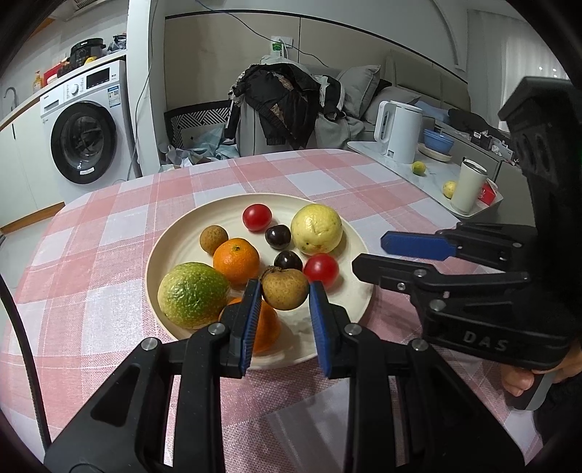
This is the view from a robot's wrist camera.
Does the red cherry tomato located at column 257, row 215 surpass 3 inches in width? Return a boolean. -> False
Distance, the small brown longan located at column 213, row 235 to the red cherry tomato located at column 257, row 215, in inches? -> 2.1
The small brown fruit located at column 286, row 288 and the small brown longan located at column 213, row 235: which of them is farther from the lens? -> small brown longan
